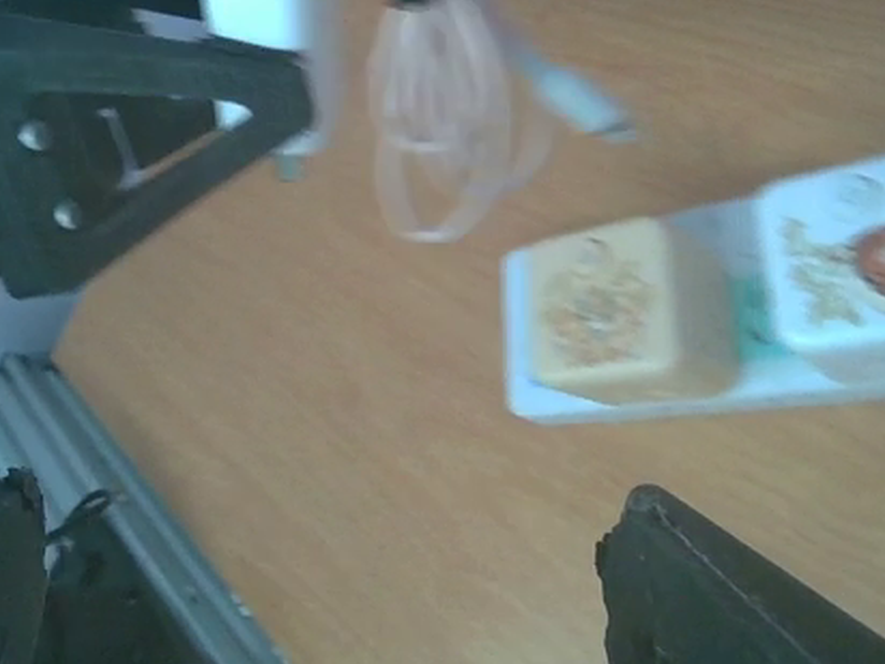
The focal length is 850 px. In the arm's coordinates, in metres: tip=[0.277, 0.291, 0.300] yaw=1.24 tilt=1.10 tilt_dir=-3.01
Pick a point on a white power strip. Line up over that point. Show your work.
White power strip: at (778, 379)
Spot straight below the gripper: (883, 613)
Gap right in the picture ≈ -0.007 m
Gap up in the picture ≈ 0.076 m
Picture right, in the arm's axes = (cos(yaw), sin(yaw)) = (cos(1.24), sin(1.24)) = (0.325, 0.946)
Picture up, in the arm's axes = (-sin(yaw), cos(yaw)) = (-0.946, 0.325)
Move = gap right × picture right + gap up × picture up = -0.007 × (0.325, 0.946) + 0.076 × (-0.946, 0.325) = (-0.074, 0.018) m
Target = tip + move = (0.277, 0.291) + (-0.074, 0.018) = (0.203, 0.309) m
Distance to move = √((-0.074)² + 0.018²) = 0.076 m
Already lined up (within 0.02 m)? 0.076 ≥ 0.02, so no
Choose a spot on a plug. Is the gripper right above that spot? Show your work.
Plug: at (280, 3)
Spot straight below the gripper: (883, 613)
Gap right in the picture ≈ -0.036 m
Gap up in the picture ≈ 0.115 m
Picture right, in the arm's axes = (cos(yaw), sin(yaw)) = (cos(1.24), sin(1.24)) = (0.325, 0.946)
Picture up, in the arm's axes = (-sin(yaw), cos(yaw)) = (-0.946, 0.325)
Move = gap right × picture right + gap up × picture up = -0.036 × (0.325, 0.946) + 0.115 × (-0.946, 0.325) = (-0.120, 0.003) m
Target = tip + move = (0.277, 0.291) + (-0.120, 0.003) = (0.157, 0.294) m
Distance to move = √((-0.120)² + 0.003²) = 0.120 m
Lined up (within 0.02 m)? 0.120 ≥ 0.02, so no
